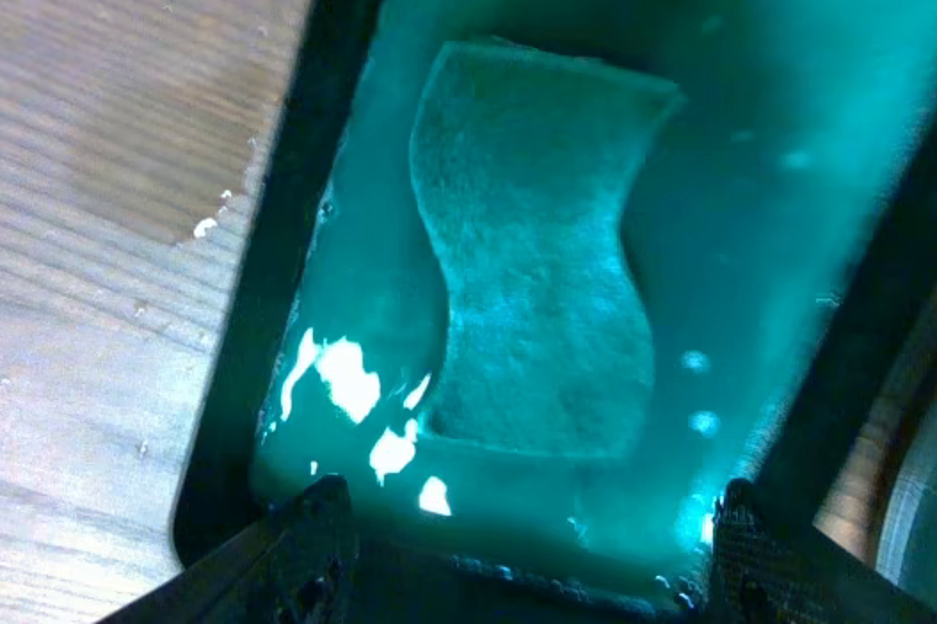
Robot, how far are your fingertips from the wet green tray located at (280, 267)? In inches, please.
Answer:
That's about 5.0 in.
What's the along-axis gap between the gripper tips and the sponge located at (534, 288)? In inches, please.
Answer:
Looks like 3.1 in.
